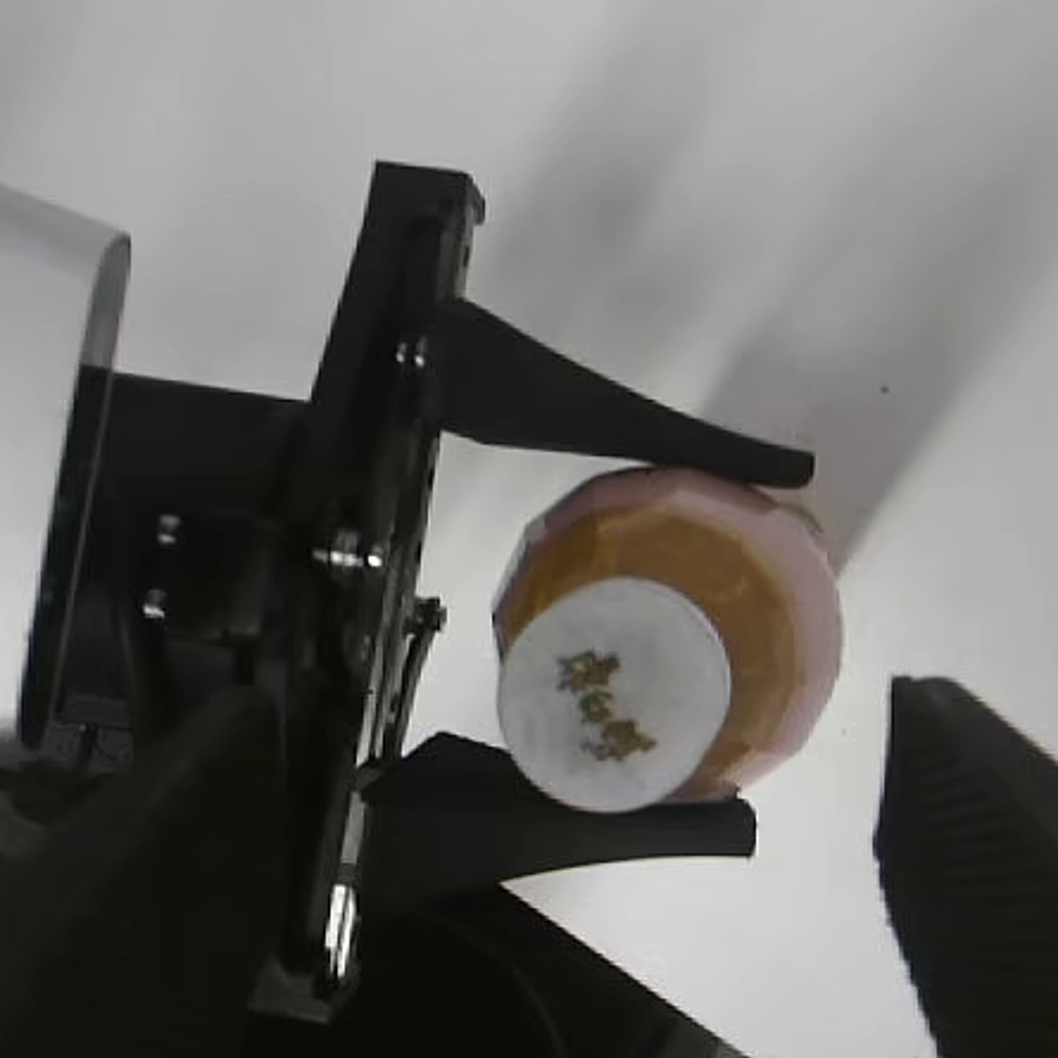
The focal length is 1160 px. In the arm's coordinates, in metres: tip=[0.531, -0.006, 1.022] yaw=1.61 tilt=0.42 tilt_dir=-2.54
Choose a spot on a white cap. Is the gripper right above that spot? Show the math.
White cap: pixel (619, 676)
Where the gripper would land: (633, 706)
Offset right in the image ≈ -0.002 m
Offset up in the image ≈ 0.004 m
Image right, in the arm's axes = (cos(yaw), sin(yaw)) = (cos(1.61), sin(1.61)) = (-0.039, 0.999)
Image up, in the arm's axes = (-sin(yaw), cos(yaw)) = (-0.999, -0.039)
Move = offset right × image right + offset up × image up = -0.002 × (-0.039, 0.999) + 0.004 × (-0.999, -0.039) = (-0.004, -0.002) m
Target = tip + move = (0.531, -0.006) + (-0.004, -0.002) = (0.527, -0.008) m
Length of the move = √((-0.004)² + (-0.002)²) = 0.004 m
Lined up (within 0.02 m)? 0.004 < 0.02, so yes
